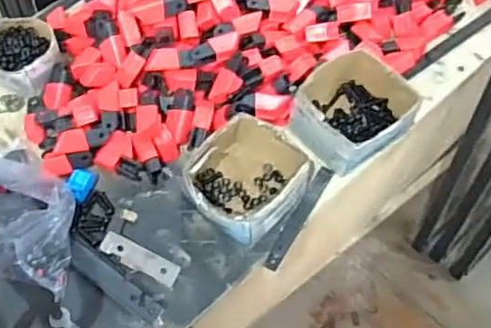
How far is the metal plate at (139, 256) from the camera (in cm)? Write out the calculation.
Edge pixels: (102, 240), (177, 279)
True size ≈ 12.0 cm
Size in pixels = √((177 - 102)² + (279 - 240)²) = 85 px
Focal length ≈ 560 px
Distance from the camera = focal length × true size / size in pixels = 560 × 12.0 / 85 = 79.1 cm
